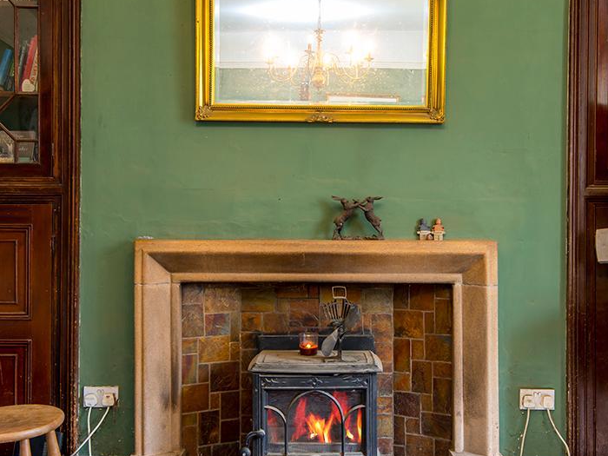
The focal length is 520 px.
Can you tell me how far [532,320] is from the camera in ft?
7.76

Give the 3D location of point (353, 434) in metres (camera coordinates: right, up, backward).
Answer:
(0.21, -0.88, -2.16)

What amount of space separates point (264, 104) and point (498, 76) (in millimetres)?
1094

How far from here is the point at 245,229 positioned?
2.42 metres

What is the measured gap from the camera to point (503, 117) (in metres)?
2.41

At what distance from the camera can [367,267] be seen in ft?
7.66

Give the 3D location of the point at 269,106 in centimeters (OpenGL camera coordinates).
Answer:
(-16, 55, -241)

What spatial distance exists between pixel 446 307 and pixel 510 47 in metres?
1.24

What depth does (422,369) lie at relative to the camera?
2443mm

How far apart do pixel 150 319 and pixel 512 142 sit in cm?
185

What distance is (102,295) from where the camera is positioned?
2432 mm

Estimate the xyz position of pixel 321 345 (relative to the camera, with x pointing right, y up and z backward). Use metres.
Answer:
(0.08, -0.54, -2.33)

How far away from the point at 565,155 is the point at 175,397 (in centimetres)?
213

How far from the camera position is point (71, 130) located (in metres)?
2.45

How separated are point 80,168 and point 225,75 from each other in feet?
2.63

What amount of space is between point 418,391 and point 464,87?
145 centimetres

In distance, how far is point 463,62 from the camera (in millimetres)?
2425

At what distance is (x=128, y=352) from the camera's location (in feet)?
7.93
